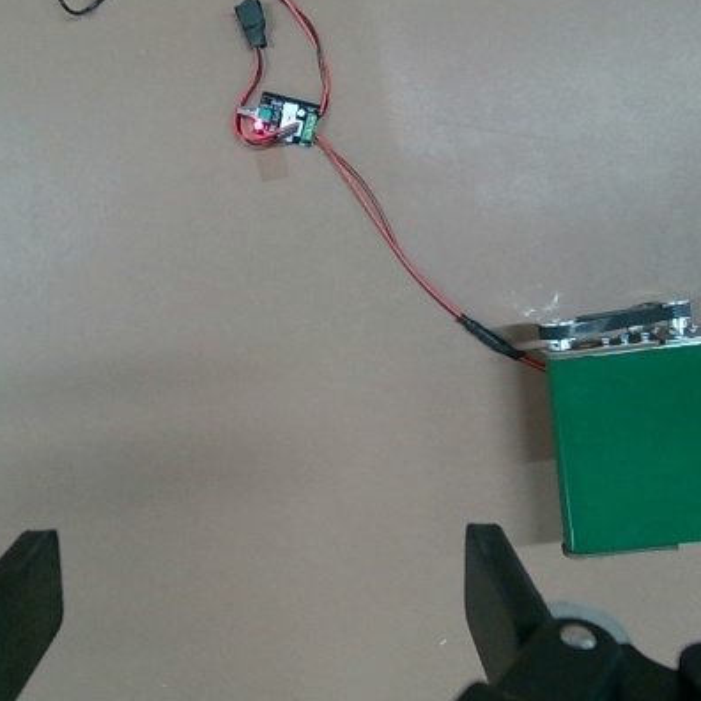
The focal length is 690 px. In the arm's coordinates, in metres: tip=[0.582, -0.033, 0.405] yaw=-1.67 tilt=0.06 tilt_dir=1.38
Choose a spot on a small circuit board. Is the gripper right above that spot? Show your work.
Small circuit board: pixel (287, 115)
Where the gripper would land: (327, 316)
Gap right in the picture ≈ -0.029 m
Gap up in the picture ≈ 0.166 m
Picture right, in the arm's axes = (cos(yaw), sin(yaw)) = (cos(-1.67), sin(-1.67)) = (-0.099, -0.995)
Picture up, in the arm's axes = (-sin(yaw), cos(yaw)) = (0.995, -0.099)
Move = gap right * picture right + gap up * picture up = -0.029 * (-0.099, -0.995) + 0.166 * (0.995, -0.099) = (0.168, 0.012) m
Goal = tip + move = (0.582, -0.033) + (0.168, 0.012) = (0.750, -0.021) m
Distance to move = sqrt(0.168^2 + 0.012^2) = 0.168 m
Lined up (within 0.02 m)? 0.168 >= 0.02, so no
